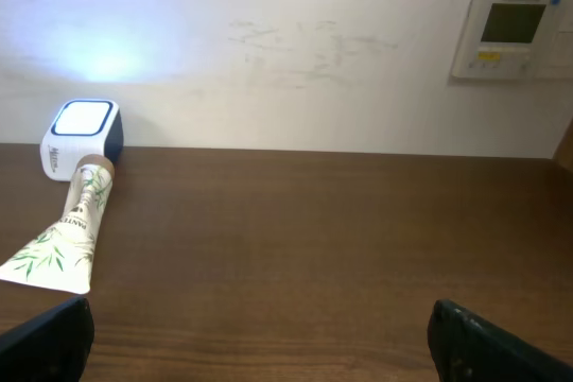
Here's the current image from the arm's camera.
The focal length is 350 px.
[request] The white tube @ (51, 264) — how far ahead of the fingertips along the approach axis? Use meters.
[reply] 0.181 m
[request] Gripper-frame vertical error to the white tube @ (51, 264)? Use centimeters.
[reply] down 12.0 cm
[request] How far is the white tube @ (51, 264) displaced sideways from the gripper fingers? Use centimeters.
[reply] left 19.0 cm
